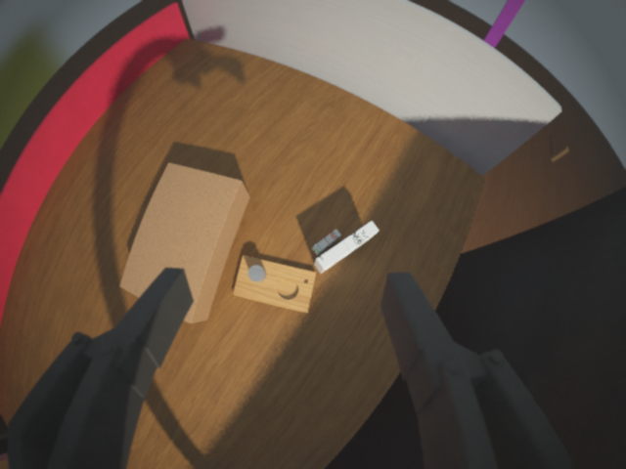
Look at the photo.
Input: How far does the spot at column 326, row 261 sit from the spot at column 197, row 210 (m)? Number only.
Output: 0.22
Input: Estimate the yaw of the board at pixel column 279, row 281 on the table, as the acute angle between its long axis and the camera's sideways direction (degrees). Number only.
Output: 12
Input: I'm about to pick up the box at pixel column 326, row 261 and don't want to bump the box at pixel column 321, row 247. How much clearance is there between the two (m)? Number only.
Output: 0.01
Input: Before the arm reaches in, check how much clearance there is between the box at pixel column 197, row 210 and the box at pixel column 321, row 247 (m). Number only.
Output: 0.14
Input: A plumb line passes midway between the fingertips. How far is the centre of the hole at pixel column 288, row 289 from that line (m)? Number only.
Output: 0.02
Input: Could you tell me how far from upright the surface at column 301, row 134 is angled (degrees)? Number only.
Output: 90
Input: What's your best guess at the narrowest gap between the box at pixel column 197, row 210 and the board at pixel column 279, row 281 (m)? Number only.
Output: 0.03
